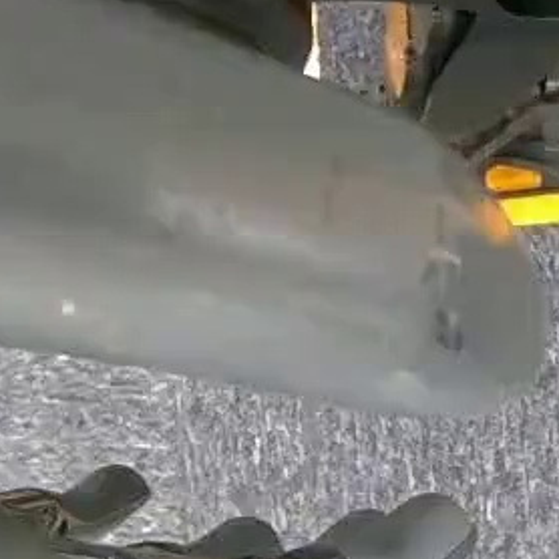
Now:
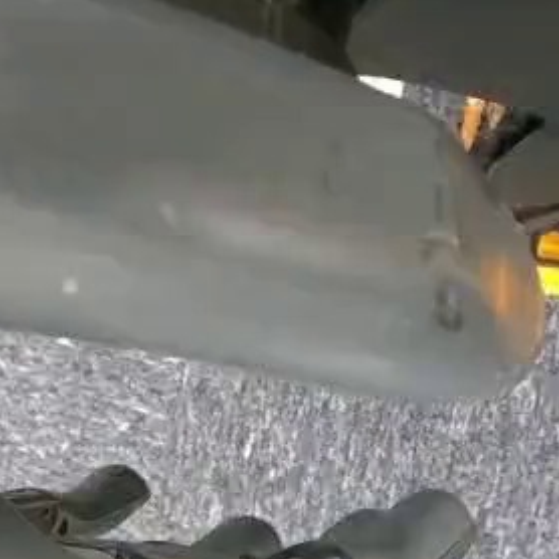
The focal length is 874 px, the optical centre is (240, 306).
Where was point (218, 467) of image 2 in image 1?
[232, 481]
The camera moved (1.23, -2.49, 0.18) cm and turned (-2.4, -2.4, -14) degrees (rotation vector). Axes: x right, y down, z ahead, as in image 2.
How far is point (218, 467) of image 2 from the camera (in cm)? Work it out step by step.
Match in image 1: (232, 481)
Lens distortion: small
Without the rotation = (232, 481) rotated by (2.4, 2.4, 14) degrees = (231, 441)
Disparity in y = 441 - 467 = -26 px
Pixels from centre = 441 - 306 = 135 px
Depth = (focal length * move down - pixels from centre * move ahead) / disparity = (874 * (-2.49) - 135 * 0.18) / (-26) = (-2176.26 - 24.3) / (-26) = -2200.56 / (-26) = 84.6 cm
